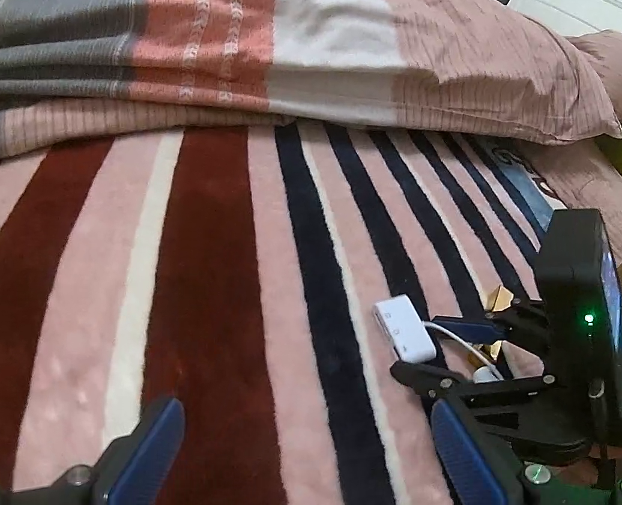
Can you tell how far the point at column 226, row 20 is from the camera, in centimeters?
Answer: Somewhere near 35.2 centimeters.
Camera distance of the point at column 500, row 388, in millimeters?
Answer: I'd say 176 millimeters.
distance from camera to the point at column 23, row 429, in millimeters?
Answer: Depth: 142 millimeters.
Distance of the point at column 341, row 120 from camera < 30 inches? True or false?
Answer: True
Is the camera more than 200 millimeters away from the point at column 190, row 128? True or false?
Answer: True
